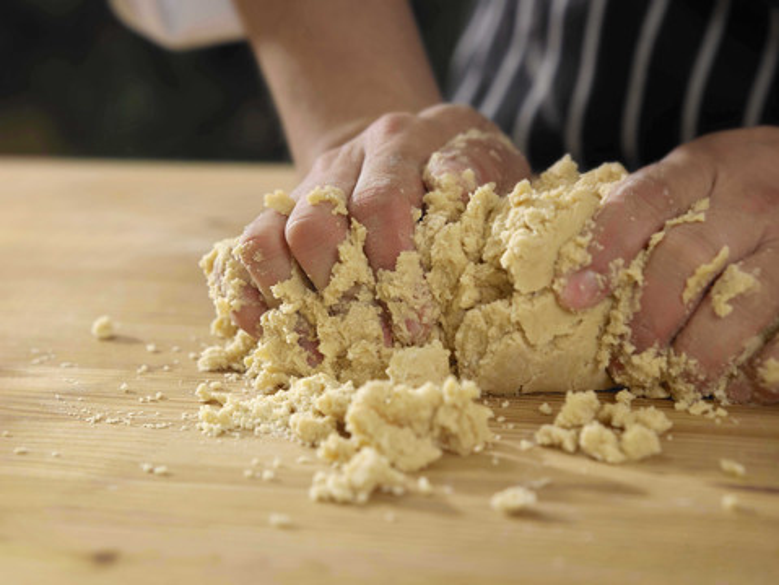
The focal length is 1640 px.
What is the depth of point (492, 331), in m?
0.53
